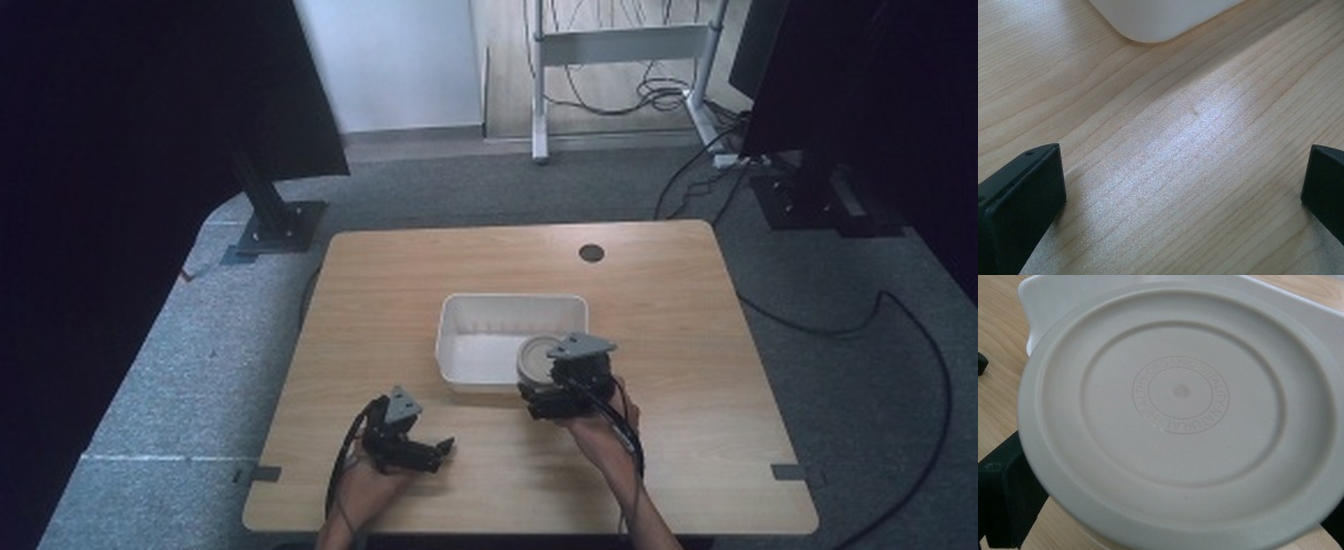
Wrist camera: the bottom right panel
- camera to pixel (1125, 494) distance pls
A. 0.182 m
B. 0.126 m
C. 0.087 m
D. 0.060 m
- D
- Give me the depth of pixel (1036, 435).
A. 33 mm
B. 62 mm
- B
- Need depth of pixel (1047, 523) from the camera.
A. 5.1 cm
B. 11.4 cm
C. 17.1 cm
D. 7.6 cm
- C
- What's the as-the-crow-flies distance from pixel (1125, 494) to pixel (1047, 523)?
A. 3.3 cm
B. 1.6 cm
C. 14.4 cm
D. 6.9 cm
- C
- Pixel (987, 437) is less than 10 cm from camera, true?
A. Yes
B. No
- B
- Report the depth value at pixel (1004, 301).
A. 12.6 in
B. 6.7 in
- A
